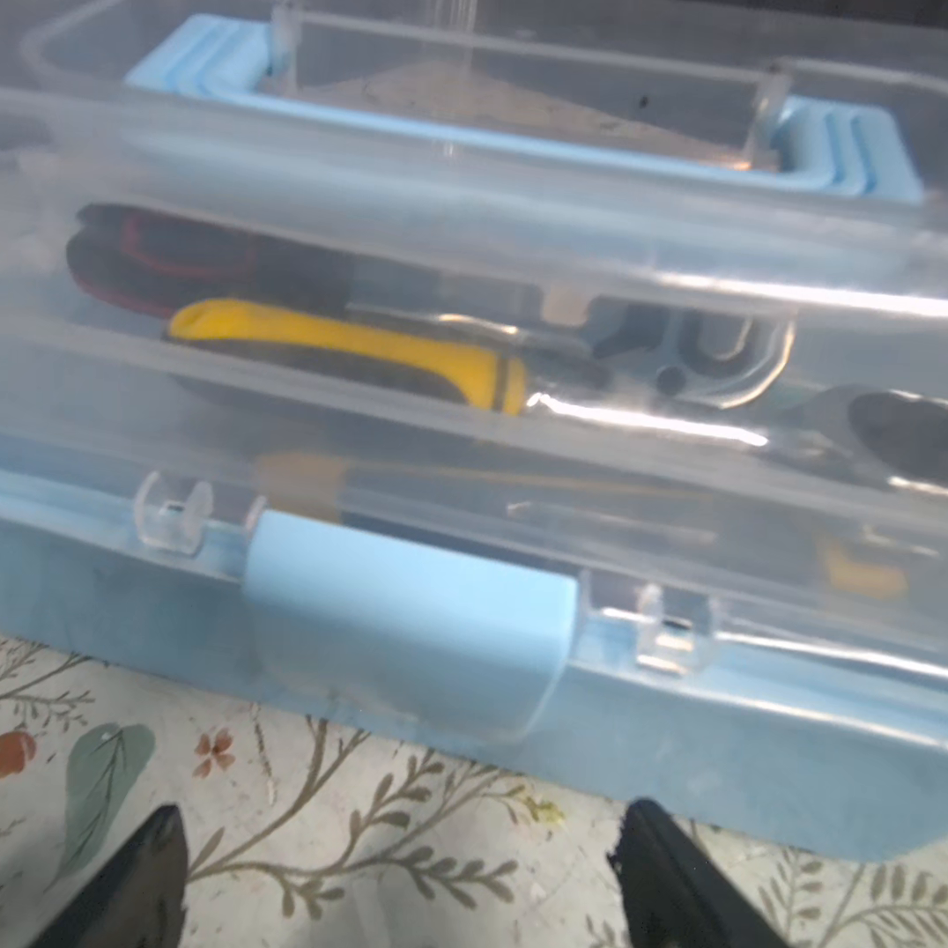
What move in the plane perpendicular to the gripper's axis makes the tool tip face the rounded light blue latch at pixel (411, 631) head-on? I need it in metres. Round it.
right: 0.00 / up: 0.03
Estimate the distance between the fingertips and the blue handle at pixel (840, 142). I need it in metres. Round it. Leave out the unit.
0.12
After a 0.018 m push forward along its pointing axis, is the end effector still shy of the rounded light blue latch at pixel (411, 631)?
no
